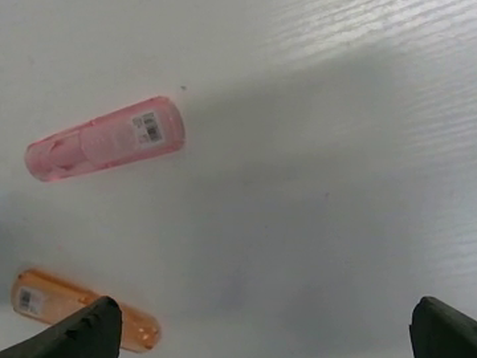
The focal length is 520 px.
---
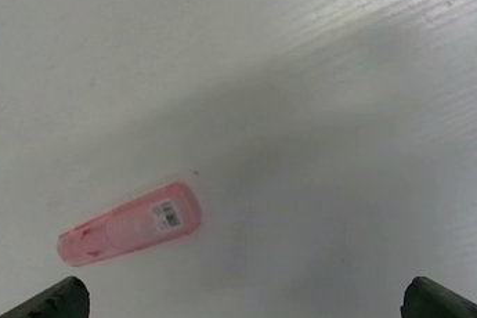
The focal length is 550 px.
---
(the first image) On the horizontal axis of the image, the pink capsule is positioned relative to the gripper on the left.
